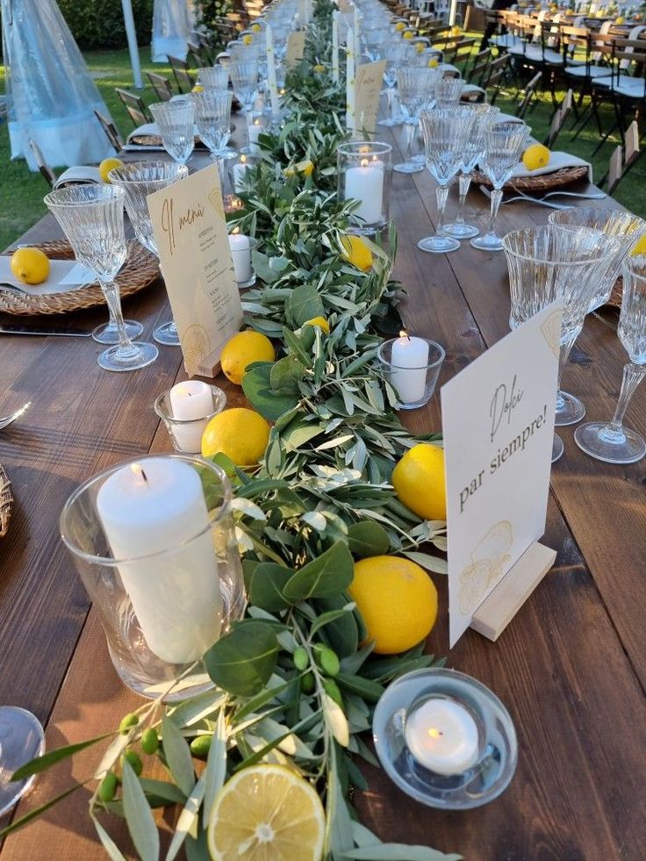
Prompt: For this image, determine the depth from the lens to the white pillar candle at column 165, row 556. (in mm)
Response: 436 millimeters

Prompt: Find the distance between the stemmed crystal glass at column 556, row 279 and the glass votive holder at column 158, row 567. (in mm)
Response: 371 millimeters

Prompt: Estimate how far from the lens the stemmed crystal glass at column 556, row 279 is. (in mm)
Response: 645 millimeters

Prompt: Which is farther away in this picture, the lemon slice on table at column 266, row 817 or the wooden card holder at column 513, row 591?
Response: the wooden card holder

